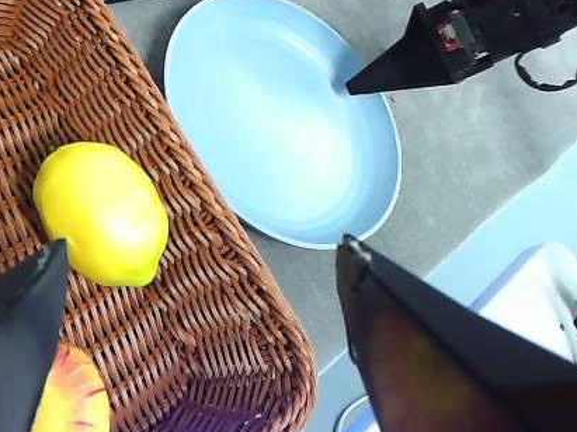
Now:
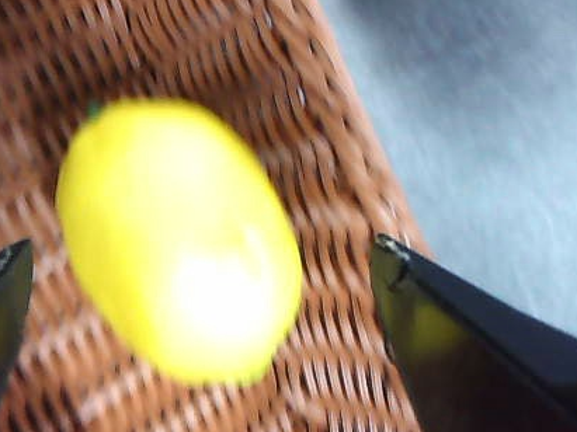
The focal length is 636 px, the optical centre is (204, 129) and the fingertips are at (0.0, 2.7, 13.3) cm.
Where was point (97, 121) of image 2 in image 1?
[57, 151]
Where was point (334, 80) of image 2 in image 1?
[175, 129]
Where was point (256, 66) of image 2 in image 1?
[135, 130]
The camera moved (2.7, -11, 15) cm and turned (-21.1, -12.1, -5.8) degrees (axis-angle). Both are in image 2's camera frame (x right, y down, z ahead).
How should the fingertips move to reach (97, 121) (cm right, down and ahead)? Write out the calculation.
In image 1: (57, 151)
Lens distortion: small
Corrected for the turn = (57, 151) rotated by (21.1, 12.1, 5.8) degrees = (201, -98)
Shift in y = -98 - 121 = -219 px
Pixels from centre = -98 - 129 = -227 px
Depth = (focal length * move down - pixels from centre * move ahead) / shift = (636 * (-11) - (-227) * 15) / (-219) = (-6996 - (-3405)) / (-219) = -3591 / (-219) = 16.4 cm
Right of the camera = (x - centre x) * depth / focal length = (97 - 204) * 16.4 / 636 = -2.8 cm
Down from the camera = (y - centre y) * depth / focal length = (121 - 129) * 16.4 / 636 = -0.2 cm
From the fingertips = (right, down, depth) - fingertips = (-2.8, -0.2, 16.4) - (0.0, 2.7, 13.3) = (-2.8, -2.9, 3.1) cm
Between the fingers? no
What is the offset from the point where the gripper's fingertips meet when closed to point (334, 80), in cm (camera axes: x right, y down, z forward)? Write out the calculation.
In image 1: (175, 129)
Lens distortion: small
Corrected for the turn = (175, 129) rotated by (21.1, 12.1, 5.8) degrees = (327, -115)
Shift in y = -115 - 80 = -195 px
Pixels from centre = -115 - 129 = -244 px
Depth = (focal length * move down - pixels from centre * move ahead) / shift = (636 * (-11) - (-244) * 15) / (-195) = (-6996 - (-3660)) / (-195) = -3336 / (-195) = 17.1 cm
Right of the camera = (x - centre x) * depth / focal length = (334 - 204) * 17.1 / 636 = 3.5 cm
Down from the camera = (y - centre y) * depth / focal length = (80 - 129) * 17.1 / 636 = -1.3 cm
From the fingertips = (right, down, depth) - fingertips = (3.5, -1.3, 17.1) - (0.0, 2.7, 13.3) = (3.5, -4.0, 3.8) cm
Between the fingers? no
